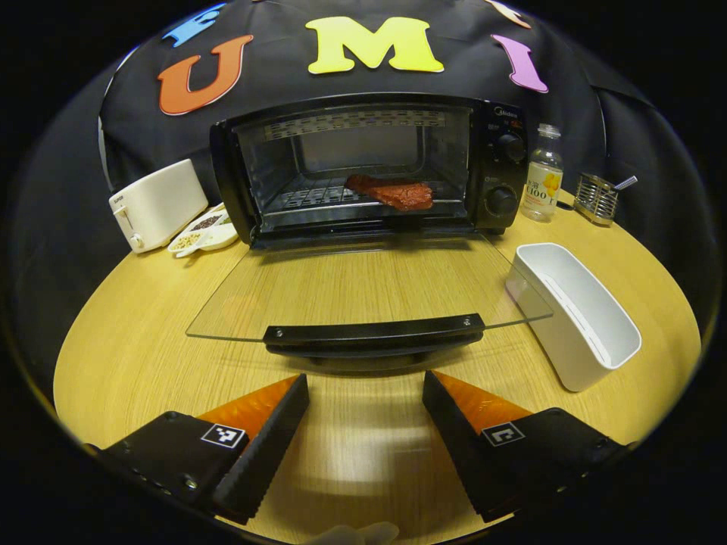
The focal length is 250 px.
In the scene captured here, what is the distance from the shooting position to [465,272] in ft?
0.712

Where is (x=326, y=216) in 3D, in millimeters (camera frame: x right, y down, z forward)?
(-41, -70, 258)

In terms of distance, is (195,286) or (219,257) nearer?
(195,286)

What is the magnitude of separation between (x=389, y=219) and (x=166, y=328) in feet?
0.897

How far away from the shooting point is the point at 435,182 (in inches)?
11.38

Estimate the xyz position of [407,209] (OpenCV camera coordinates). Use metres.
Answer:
(0.038, -0.064, 0.206)

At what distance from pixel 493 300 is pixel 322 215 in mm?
199

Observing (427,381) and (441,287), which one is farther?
(441,287)

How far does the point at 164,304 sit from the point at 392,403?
0.277 metres

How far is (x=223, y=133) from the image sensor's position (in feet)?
0.557

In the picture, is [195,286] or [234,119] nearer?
[234,119]

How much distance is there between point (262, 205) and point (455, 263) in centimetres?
23.0

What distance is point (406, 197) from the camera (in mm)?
212

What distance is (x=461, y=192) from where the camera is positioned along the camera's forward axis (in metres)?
0.236

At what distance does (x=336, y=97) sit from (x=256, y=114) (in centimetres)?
7.7

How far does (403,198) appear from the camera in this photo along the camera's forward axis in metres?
0.209

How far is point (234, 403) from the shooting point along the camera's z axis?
0.307 feet

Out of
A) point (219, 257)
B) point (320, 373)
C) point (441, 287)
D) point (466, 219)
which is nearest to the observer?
point (320, 373)

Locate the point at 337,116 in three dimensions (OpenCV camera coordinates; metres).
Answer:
(-0.033, -0.219, 0.239)

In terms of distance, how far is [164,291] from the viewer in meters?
0.236

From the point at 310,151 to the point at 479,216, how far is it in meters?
0.311

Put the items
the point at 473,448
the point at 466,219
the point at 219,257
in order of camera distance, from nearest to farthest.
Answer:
the point at 473,448
the point at 466,219
the point at 219,257

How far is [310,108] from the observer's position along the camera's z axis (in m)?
0.165
